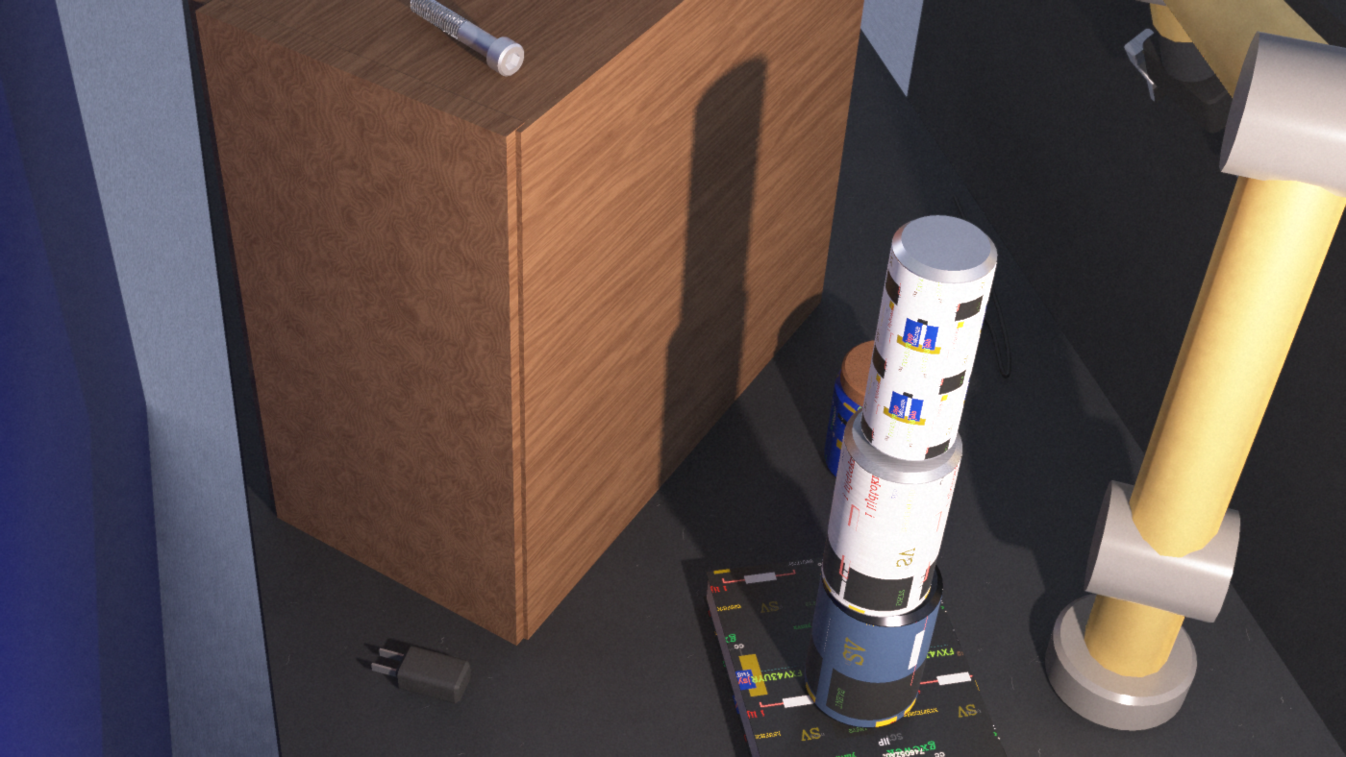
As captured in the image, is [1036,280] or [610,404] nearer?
[610,404]

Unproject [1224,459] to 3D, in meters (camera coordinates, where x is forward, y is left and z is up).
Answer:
(0.968, -0.317, -0.047)

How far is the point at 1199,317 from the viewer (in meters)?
0.93

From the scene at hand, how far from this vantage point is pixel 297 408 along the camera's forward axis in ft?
3.64

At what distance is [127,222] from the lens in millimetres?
2482

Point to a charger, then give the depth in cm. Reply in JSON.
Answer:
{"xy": [428, 672], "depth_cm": 109.2}

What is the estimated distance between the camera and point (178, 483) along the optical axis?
2.10 meters

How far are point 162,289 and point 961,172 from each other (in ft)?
3.70

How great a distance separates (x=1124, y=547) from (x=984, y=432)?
0.963 feet

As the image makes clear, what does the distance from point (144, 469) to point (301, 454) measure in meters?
0.96

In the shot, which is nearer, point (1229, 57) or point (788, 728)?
point (1229, 57)

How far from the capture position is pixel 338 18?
0.93 meters

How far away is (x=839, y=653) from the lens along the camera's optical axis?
102.6cm

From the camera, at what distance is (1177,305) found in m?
1.63

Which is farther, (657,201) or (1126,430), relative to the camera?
(1126,430)

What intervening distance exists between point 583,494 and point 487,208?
0.29 meters

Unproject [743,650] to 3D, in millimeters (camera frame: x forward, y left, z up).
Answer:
(1109, -47, -180)

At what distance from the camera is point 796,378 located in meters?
1.35
